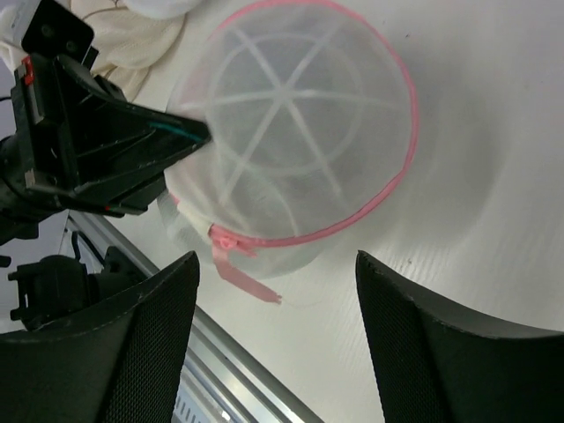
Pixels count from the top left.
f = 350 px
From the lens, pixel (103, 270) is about 57.5 cm away.
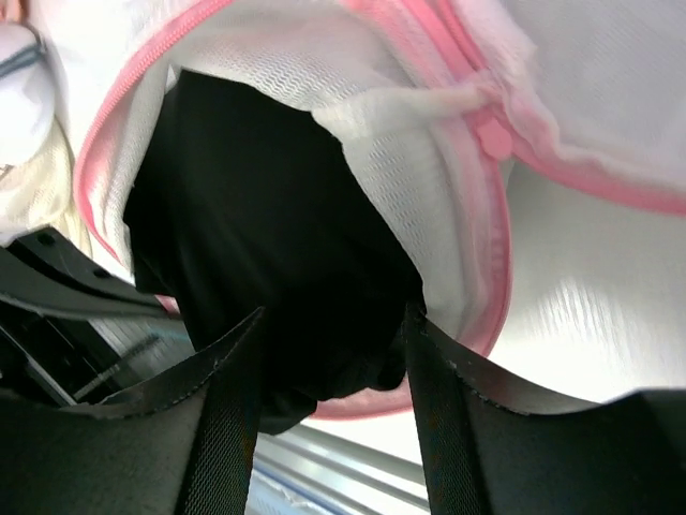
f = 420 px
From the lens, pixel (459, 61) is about 13.6 cm away.
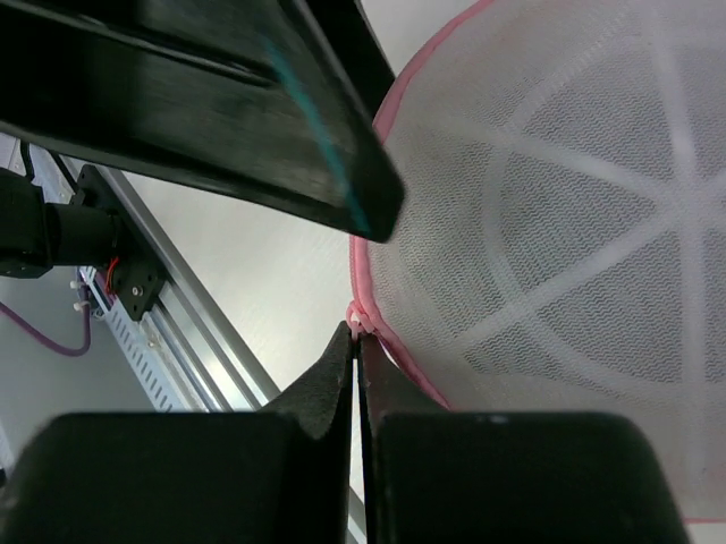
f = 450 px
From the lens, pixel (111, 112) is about 8.8 cm away.
